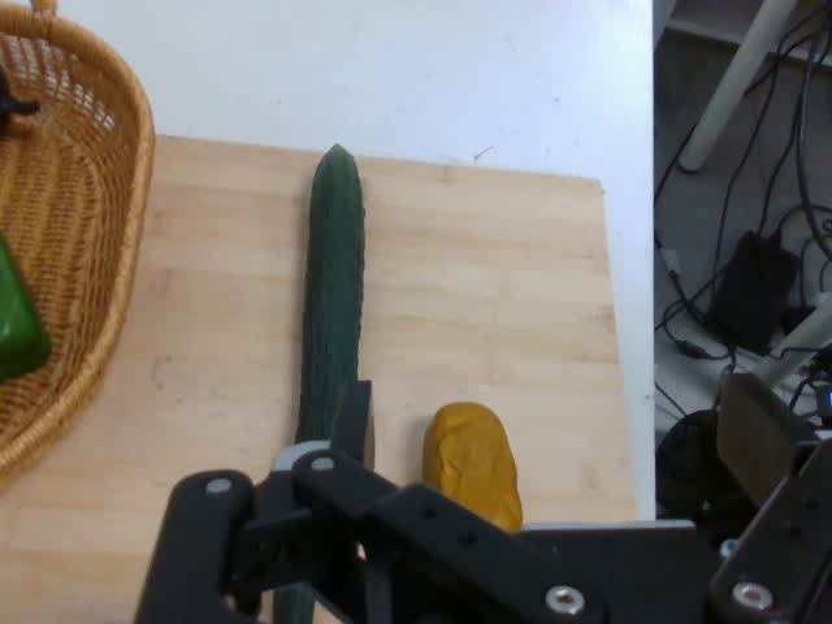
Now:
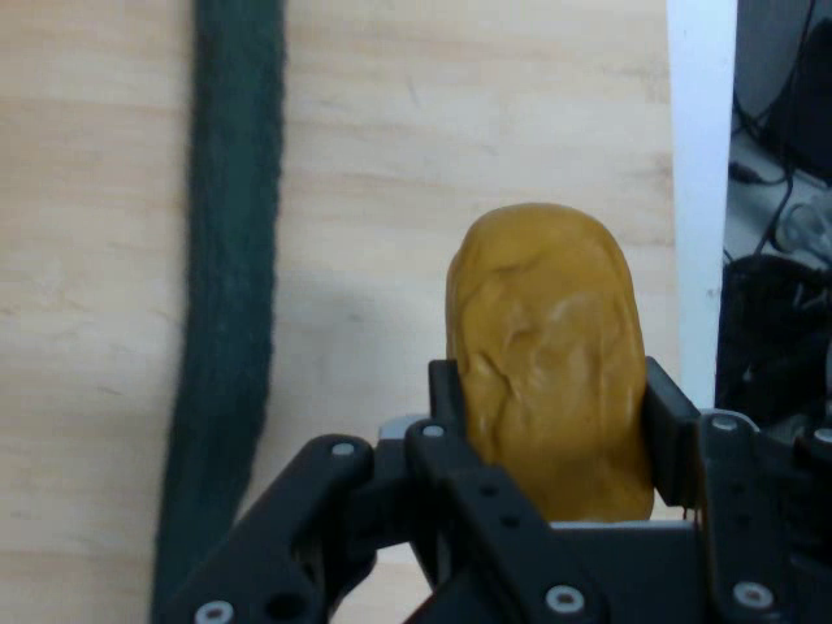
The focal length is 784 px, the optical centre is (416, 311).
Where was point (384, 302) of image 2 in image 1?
[429, 397]
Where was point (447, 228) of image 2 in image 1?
[468, 351]
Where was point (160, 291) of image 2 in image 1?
[284, 389]
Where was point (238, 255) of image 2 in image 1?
[340, 362]
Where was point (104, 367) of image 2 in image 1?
[249, 436]
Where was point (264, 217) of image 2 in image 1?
[355, 340]
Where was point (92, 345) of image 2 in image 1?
[242, 422]
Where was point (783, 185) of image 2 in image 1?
[727, 359]
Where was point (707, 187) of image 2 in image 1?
[638, 329]
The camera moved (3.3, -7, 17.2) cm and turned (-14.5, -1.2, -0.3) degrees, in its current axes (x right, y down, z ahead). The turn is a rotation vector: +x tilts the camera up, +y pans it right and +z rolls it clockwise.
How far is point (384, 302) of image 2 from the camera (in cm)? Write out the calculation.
Same point in image 1: (429, 397)
Lens distortion: small
Without the rotation = (429, 397) rotated by (14.5, 1.2, 0.3) degrees = (446, 198)
Shift in y = 198 − 302 = -104 px
Pixels from centre = 198 − 311 = -113 px
Depth = (focal length × move down − pixels from centre × move ahead) / shift = (784 × (-7) − (-113) × 17.2) / (-104) = (-5488 − (-1943.6)) / (-104) = -3544.4 / (-104) = 34.1 cm
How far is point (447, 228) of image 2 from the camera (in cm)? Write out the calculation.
Same point in image 1: (468, 351)
Lens distortion: small
Without the rotation = (468, 351) rotated by (14.5, 1.2, 0.3) degrees = (486, 151)
Shift in y = 151 − 228 = -77 px
Pixels from centre = 151 − 311 = -160 px
Depth = (focal length × move down − pixels from centre × move ahead) / shift = (784 × (-7) − (-160) × 17.2) / (-77) = (-5488 − (-2752)) / (-77) = -2736 / (-77) = 35.5 cm
